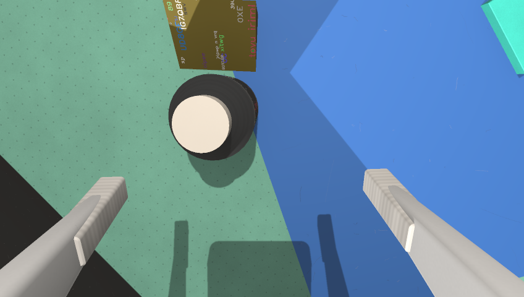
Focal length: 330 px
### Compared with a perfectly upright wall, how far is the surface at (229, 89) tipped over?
32°

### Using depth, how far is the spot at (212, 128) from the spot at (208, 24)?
10.4 cm

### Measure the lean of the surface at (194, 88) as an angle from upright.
32°

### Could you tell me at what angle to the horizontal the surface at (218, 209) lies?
0°

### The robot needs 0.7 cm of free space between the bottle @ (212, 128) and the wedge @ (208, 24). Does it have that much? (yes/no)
No

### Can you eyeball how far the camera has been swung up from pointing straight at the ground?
11°

